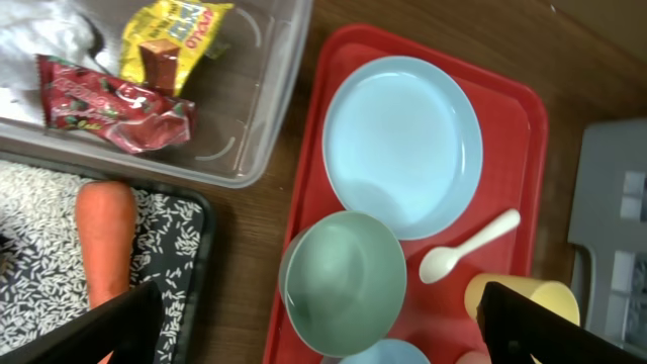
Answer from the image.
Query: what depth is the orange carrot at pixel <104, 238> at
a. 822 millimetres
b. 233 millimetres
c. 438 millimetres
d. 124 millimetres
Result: b
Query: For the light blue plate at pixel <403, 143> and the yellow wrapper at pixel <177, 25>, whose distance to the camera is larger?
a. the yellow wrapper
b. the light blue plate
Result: b
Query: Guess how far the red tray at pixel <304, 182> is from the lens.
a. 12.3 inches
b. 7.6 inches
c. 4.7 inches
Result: a
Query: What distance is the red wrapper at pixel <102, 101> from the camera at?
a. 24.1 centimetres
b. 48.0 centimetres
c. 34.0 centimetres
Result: a
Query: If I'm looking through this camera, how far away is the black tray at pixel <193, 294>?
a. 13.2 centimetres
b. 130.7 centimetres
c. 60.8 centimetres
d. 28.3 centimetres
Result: d
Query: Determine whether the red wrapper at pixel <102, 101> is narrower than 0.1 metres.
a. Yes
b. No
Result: a
